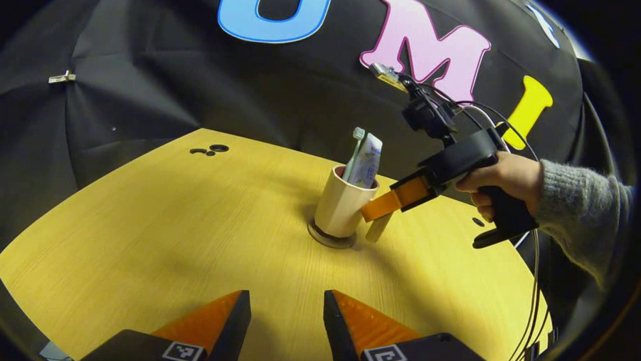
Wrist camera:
Input: Between the desktop at (157, 238) and pixel (389, 98), how far is it (inches)? No need to be exact.
Output: roughly 24 in
Input: Between the cream cup at (341, 206) and the white toothpaste tube at (368, 161), how far is it (inches)? No need to be exact.
Output: roughly 3 in
Input: Between pixel (271, 196) and the dark round coaster at (328, 239), how far is it (inches)? No need to be exact.
Output: roughly 6 in
